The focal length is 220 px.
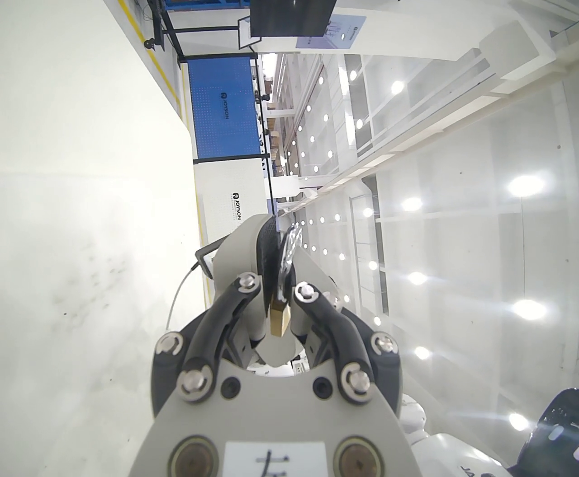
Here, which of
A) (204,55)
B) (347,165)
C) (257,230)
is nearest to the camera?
(257,230)

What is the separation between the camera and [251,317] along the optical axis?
9.4 cm

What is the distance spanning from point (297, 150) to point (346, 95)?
2.259 meters

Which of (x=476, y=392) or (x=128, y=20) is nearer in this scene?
(x=128, y=20)

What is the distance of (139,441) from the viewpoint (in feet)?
0.874

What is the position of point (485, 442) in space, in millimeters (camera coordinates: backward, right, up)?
(-3493, 3851, -3832)

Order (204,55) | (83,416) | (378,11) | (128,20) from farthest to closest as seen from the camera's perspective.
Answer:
(204,55), (378,11), (128,20), (83,416)

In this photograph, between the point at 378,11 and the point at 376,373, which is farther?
the point at 378,11

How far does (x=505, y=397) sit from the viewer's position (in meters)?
3.282

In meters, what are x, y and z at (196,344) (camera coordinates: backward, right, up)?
(-0.071, -0.028, -0.035)

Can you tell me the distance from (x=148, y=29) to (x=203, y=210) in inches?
77.48

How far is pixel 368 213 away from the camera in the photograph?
225.86 inches

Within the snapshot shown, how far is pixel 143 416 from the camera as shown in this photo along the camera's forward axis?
28.6 cm

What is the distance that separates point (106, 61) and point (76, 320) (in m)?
0.310

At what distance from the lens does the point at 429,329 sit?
4441mm

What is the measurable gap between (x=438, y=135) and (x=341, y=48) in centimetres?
255.1

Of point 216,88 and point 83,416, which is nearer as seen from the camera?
point 83,416

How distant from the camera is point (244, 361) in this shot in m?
0.091

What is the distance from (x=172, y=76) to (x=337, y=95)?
4.376 meters

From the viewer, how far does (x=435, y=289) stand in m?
4.304

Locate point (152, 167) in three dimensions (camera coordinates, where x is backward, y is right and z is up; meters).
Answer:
(-0.377, -0.229, 0.127)

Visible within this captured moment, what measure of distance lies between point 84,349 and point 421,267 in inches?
213.12

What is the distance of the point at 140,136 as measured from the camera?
33.9cm
